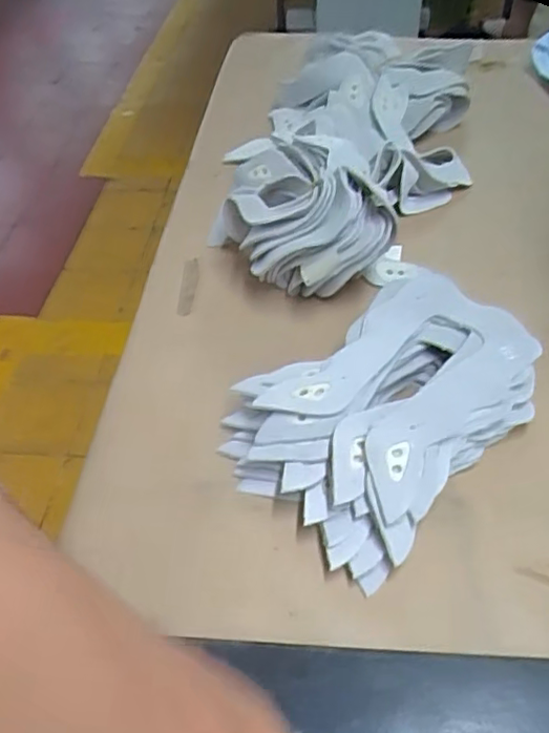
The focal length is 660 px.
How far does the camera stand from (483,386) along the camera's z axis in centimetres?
30.7

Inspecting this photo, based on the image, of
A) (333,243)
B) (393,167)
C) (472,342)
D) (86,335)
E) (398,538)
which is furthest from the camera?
(86,335)

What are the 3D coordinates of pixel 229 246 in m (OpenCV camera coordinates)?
(-0.029, -0.078, 0.432)

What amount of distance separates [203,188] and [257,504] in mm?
289

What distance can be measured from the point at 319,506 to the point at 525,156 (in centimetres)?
35.5

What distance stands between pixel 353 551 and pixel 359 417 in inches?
2.34

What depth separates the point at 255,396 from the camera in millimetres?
312

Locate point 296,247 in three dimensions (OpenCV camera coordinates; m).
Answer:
(0.012, -0.067, 0.373)

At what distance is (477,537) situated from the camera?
0.287 metres

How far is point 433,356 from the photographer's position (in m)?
0.348

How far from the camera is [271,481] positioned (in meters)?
0.304

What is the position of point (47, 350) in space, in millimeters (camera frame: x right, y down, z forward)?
(-518, -37, 1510)

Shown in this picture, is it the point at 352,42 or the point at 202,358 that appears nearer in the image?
the point at 202,358

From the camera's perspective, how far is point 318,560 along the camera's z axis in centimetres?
27.8

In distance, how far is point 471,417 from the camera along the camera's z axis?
301mm

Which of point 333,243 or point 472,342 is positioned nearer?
point 472,342

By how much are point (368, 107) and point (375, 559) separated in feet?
1.243

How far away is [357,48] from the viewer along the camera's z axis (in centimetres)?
57.0

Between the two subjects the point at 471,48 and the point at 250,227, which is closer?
the point at 250,227

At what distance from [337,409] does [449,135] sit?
1.173 feet

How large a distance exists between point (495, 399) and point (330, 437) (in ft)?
0.263

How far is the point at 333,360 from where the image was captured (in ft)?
1.043

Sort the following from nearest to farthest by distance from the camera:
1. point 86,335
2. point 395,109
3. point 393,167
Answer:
point 393,167
point 395,109
point 86,335
